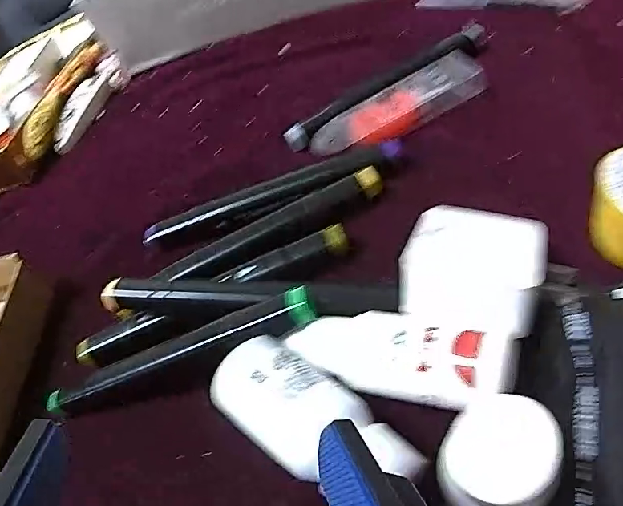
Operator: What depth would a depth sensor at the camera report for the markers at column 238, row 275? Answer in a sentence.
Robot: Seen from the camera, the markers at column 238, row 275 lies at a depth of 0.229 m.
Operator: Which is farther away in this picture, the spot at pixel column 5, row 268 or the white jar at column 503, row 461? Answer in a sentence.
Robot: Of the spot at pixel column 5, row 268 and the white jar at column 503, row 461, the one with the larger depth is the spot at pixel column 5, row 268.
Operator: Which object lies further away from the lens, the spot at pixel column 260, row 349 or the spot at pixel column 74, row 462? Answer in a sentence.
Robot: Between the spot at pixel column 260, row 349 and the spot at pixel column 74, row 462, the one lying at greater depth is the spot at pixel column 74, row 462.
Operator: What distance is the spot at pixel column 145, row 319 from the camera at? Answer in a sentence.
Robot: Along the camera's viewing axis, the spot at pixel column 145, row 319 is 0.233 m out.
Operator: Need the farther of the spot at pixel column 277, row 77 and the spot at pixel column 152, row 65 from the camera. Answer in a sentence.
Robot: Of the spot at pixel column 277, row 77 and the spot at pixel column 152, row 65, the one with the larger depth is the spot at pixel column 152, row 65.
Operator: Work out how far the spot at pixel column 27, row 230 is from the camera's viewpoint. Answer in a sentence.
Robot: The spot at pixel column 27, row 230 appears at a camera distance of 0.353 m.
